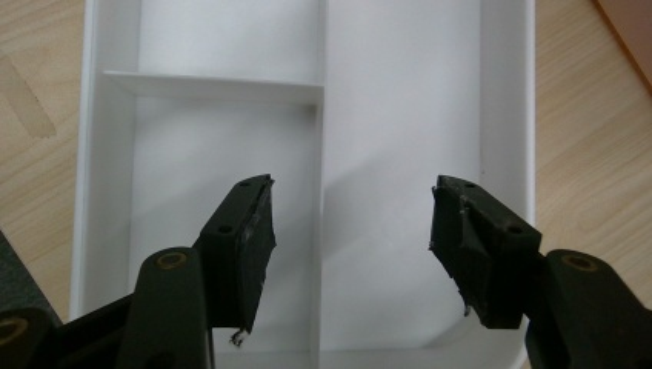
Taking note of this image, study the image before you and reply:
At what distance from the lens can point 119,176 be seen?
0.122m

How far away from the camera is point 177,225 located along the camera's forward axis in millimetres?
134

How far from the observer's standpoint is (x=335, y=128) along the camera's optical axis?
5.68 inches

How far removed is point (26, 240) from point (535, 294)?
0.168m

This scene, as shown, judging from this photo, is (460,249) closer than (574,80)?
Yes

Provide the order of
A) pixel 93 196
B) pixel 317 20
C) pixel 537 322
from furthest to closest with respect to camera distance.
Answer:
pixel 317 20, pixel 93 196, pixel 537 322

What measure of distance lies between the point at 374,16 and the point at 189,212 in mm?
117

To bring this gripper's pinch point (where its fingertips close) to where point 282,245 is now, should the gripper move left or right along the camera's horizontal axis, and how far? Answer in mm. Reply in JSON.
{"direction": "left", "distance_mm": 28}

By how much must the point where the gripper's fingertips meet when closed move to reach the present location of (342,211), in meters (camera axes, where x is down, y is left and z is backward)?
(0.005, 0.003, -0.031)

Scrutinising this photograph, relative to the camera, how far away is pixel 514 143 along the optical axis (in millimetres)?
131

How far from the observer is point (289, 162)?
0.141 meters

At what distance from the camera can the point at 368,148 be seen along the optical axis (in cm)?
14.6

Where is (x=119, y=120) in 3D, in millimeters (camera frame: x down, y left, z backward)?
(-23, 75, -121)

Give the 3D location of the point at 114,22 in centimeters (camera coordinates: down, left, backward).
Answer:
(-5.7, 7.4, -11.6)

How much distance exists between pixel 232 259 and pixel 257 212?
17 millimetres

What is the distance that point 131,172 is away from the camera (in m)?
0.131

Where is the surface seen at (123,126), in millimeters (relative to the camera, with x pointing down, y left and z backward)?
(-21, 75, -124)

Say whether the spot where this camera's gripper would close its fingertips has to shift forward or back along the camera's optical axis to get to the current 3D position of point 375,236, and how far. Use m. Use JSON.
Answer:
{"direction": "forward", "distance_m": 0.032}

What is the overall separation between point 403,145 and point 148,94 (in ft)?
0.353

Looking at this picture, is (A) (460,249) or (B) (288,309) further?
(B) (288,309)

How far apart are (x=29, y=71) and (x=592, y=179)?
0.822 feet

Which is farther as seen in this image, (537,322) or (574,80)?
(574,80)

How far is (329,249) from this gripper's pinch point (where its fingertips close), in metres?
0.037

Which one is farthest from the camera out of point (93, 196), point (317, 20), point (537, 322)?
point (317, 20)

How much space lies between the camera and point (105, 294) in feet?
0.379

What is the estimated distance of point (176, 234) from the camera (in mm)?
133
